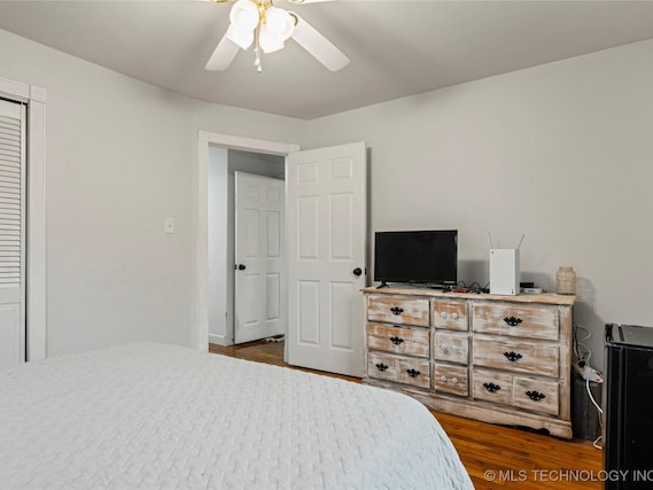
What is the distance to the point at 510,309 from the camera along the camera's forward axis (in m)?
2.48

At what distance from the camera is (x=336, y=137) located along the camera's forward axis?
3.79 metres

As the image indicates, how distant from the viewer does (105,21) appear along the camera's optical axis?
7.25 ft

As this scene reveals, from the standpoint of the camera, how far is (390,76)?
9.64 feet

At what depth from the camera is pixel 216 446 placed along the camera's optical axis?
86 centimetres

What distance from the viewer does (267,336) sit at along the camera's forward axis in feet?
16.5

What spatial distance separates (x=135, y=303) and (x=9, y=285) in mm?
765

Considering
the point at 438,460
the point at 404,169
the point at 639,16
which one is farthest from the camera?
the point at 404,169

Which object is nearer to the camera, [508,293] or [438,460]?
[438,460]

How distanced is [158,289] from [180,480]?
2.57 meters

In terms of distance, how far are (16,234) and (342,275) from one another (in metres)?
2.26

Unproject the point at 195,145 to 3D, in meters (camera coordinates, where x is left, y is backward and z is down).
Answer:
(1.06, -3.37, -0.81)

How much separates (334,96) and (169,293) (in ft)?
6.62

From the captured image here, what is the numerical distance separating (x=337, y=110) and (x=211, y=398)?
3.06 m

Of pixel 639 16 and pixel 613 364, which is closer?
pixel 613 364

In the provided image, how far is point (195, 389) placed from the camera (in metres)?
1.21

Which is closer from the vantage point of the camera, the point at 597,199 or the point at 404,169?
the point at 597,199

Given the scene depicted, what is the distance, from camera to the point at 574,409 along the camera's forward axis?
2.39m

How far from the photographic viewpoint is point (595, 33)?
2347mm

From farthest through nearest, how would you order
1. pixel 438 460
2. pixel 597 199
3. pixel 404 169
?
1. pixel 404 169
2. pixel 597 199
3. pixel 438 460

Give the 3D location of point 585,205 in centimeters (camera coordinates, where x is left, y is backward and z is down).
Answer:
(-164, -263, -25)

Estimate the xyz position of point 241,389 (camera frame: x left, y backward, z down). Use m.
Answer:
(0.25, -1.22, 0.42)

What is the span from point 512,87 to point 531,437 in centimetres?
226
